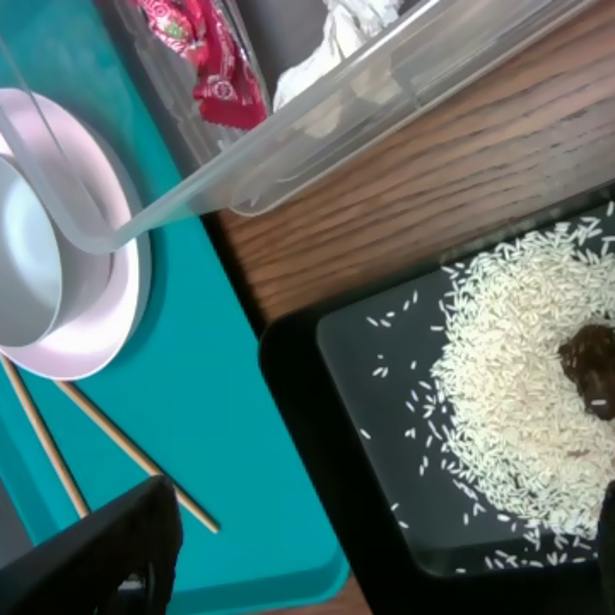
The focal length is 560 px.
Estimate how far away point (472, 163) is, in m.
0.255
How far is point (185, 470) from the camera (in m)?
0.375
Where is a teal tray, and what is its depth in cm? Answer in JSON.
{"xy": [180, 392], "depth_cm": 35.9}
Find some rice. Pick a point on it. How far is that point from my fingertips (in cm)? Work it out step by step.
Where the fingertips would meet: pixel (385, 508), depth ≈ 9.5 cm
Rice: pixel (540, 289), depth ≈ 25.2 cm
Forward = object depth − fingertip depth = 25.2 − 9.5 = 15.7 cm
Right of the fingertips ≈ 7.0 cm
Down from the fingertips ≈ -4.2 cm
Distance = √(forward² + right² + down²) = √(15.7² + 7.0² + (-4.2)²) = 17.7 cm
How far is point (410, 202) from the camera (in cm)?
27.1
